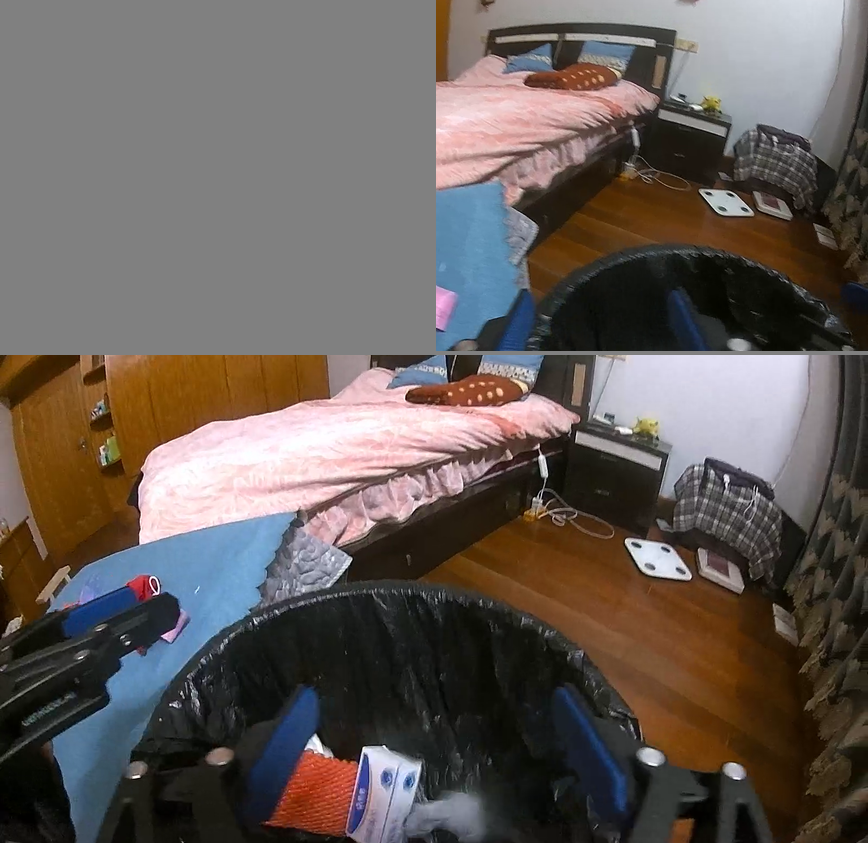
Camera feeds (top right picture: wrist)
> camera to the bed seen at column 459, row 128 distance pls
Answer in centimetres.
62.2 centimetres
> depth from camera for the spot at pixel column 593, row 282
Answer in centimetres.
25.2 centimetres
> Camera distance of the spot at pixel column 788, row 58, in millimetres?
1736 millimetres
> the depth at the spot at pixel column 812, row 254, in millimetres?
1370 millimetres
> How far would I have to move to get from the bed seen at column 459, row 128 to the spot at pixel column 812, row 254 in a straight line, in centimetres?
177.7 centimetres
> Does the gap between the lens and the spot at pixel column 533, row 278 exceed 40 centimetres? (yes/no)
Yes
